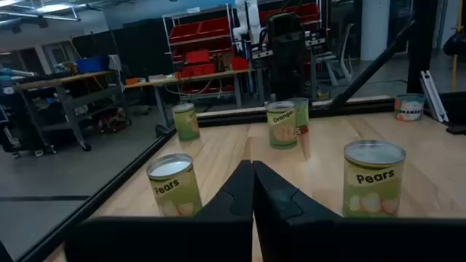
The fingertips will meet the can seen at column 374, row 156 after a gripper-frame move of 15.7 cm to the right, 6.7 cm down and 15.8 cm forward.
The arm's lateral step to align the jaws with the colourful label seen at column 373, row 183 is 15.2 cm to the right.
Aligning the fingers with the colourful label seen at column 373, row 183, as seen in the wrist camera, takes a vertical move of 9.3 cm down.
